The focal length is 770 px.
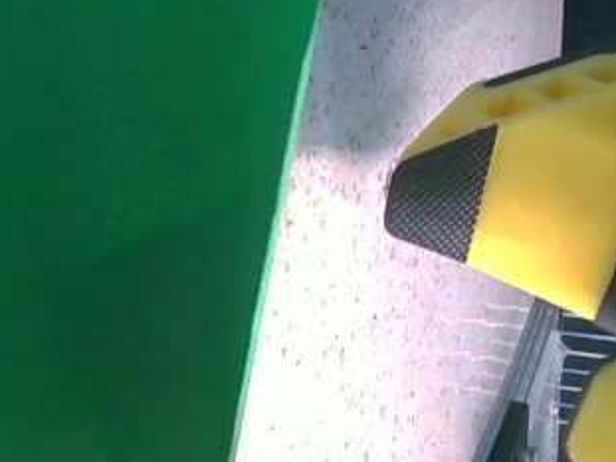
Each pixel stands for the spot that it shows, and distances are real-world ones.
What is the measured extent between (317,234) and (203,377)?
0.294 feet

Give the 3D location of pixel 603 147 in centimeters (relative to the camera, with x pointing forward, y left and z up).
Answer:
(16.3, -5.8, 1.6)

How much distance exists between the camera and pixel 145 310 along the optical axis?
0.10m

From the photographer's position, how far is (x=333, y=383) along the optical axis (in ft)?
0.66

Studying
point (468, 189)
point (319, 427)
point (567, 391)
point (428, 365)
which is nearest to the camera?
point (468, 189)

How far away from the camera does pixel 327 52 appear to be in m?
0.18

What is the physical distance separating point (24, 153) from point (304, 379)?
0.365 ft

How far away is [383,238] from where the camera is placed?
230mm

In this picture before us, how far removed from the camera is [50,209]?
90mm

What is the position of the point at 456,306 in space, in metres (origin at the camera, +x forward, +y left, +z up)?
(0.327, -0.060, -0.031)

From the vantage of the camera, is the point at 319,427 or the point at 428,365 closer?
the point at 319,427

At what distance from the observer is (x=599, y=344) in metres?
0.69

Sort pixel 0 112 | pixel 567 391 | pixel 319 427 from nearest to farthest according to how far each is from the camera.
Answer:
1. pixel 0 112
2. pixel 319 427
3. pixel 567 391

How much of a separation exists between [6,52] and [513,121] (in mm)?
104

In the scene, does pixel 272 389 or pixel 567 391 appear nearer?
pixel 272 389

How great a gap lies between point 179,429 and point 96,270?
0.077 feet

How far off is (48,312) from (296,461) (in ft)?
0.34

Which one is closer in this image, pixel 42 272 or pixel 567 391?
pixel 42 272

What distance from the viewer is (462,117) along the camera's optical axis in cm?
16.3

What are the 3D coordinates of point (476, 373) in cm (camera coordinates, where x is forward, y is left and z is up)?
(38.0, -8.0, -6.9)

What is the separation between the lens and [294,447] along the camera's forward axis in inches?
7.14

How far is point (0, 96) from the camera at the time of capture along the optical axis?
8.3 cm
